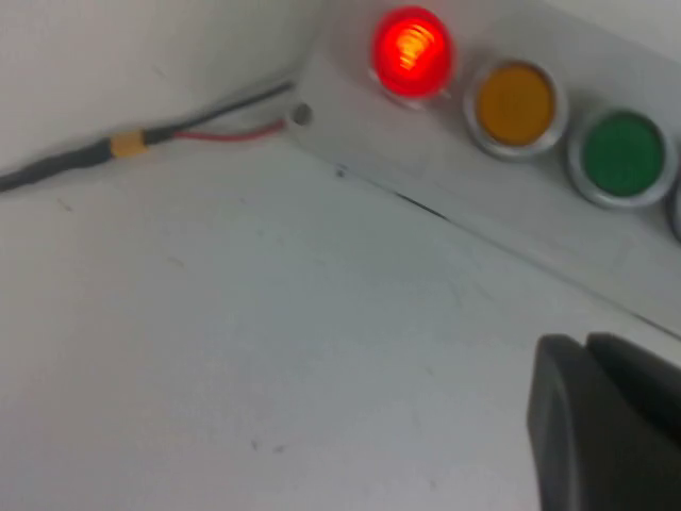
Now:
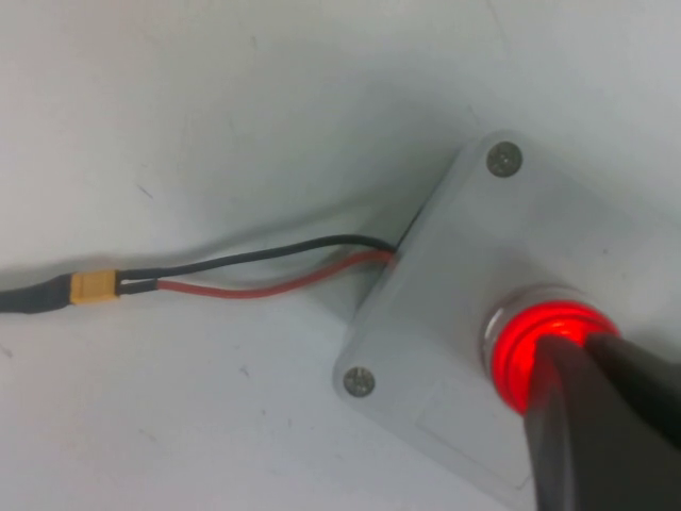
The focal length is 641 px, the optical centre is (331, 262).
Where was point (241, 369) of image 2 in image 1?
[237, 196]
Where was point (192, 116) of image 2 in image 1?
[190, 15]
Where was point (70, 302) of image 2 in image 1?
[112, 155]
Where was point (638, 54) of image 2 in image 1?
out of view
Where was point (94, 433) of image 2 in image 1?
[133, 260]
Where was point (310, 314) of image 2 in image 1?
[284, 147]
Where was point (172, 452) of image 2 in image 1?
[192, 267]
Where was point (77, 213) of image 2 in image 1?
[113, 95]
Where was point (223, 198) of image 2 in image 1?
[216, 70]
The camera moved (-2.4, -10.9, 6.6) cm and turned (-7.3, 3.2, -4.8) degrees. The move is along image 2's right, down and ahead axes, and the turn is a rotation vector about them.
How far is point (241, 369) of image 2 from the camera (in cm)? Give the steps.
Same point in image 1: (237, 196)
Lens distortion: small
Without the rotation = (237, 196) rotated by (7.3, -3.2, 4.8) degrees = (207, 101)
Shift in y = 101 − 369 = -268 px
Pixels from centre = 101 − 262 = -161 px
Depth = (focal length × move down − pixels from centre × move ahead) / shift = (641 × (-10.9) − (-161) × 6.6) / (-268) = (-6986.9 − (-1062.6)) / (-268) = -5924.3 / (-268) = 22.1 cm
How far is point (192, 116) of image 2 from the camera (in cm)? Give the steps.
Same point in image 1: (190, 15)
Lens distortion: small
Without the rotation = (190, 15) rotated by (7.3, -3.2, 4.8) degrees = (168, -102)
Shift in y = -102 − 116 = -218 px
Pixels from centre = -102 − 262 = -364 px
Depth = (focal length × move down − pixels from centre × move ahead) / shift = (641 × (-10.9) − (-364) × 6.6) / (-218) = (-6986.9 − (-2402.4)) / (-218) = -4584.5 / (-218) = 21.0 cm
